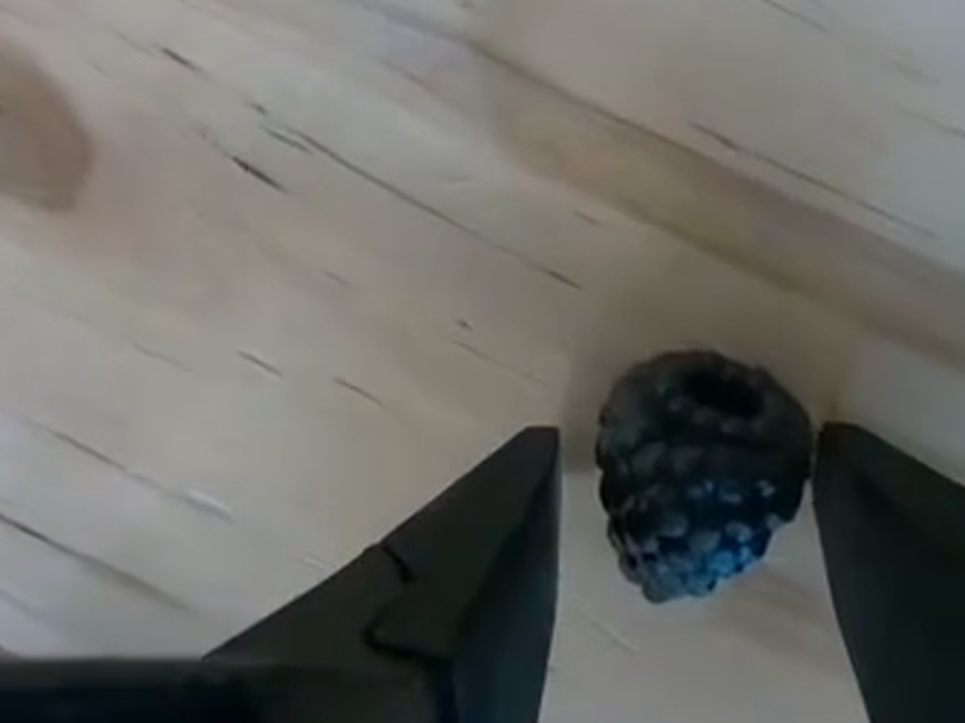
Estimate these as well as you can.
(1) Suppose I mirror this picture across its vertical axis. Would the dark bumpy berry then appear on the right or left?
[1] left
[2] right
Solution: 1
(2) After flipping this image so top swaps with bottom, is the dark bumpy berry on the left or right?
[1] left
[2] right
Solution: 2
